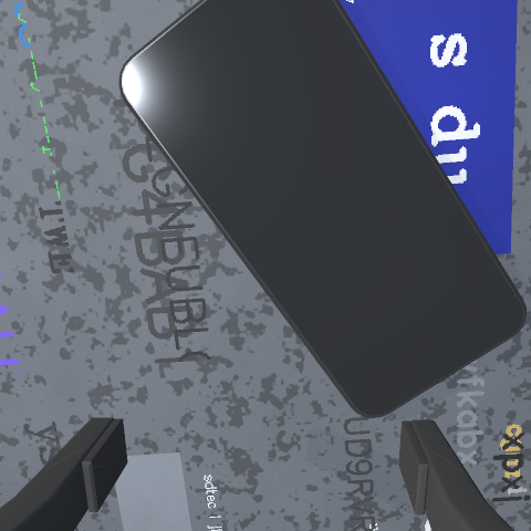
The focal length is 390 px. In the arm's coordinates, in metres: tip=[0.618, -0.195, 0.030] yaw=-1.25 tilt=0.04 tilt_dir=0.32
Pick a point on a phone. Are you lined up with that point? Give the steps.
Phone: pixel (324, 193)
Going straight down, the gripper lands at: (273, 374)
Offset right in the image ~ 0.017 m
Offset up in the image ~ 0.065 m
Image right, in the arm's axes = (cos(yaw), sin(yaw)) = (cos(-1.25), sin(-1.25)) = (0.315, -0.949)
Image up, in the arm's axes = (-sin(yaw), cos(yaw)) = (0.949, 0.315)
Move = offset right * image right + offset up * image up = 0.017 * (0.315, -0.949) + 0.065 * (0.949, 0.315) = (0.067, 0.004) m
New position = tip + move = (0.618, -0.195) + (0.067, 0.004) = (0.685, -0.191) m
Distance to move = sqrt(0.067**2 + 0.004**2) = 0.067 m
Lined up (within 0.02 m)? 0.067 >= 0.02, so no
